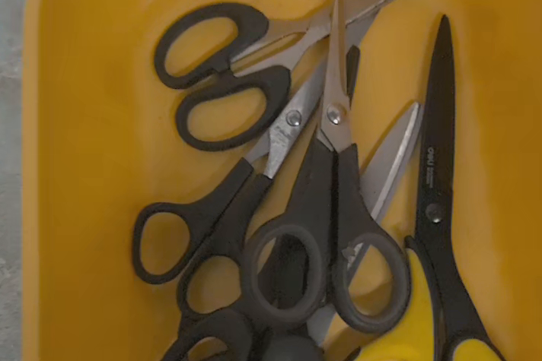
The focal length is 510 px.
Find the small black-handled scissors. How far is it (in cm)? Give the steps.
Position in the image: (264, 74)
Opposite edges: (239, 145), (243, 4)
Span in the image = sqrt((243 - 239)^2 + (145 - 4)^2) = 141 px
Actual span: about 5.4 cm
Depth = focal length * actual span / span in the image = 510 * 5.4 / 141 = 19.5 cm
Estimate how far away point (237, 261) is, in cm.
20.0
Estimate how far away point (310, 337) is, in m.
0.18
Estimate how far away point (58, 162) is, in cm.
16.5
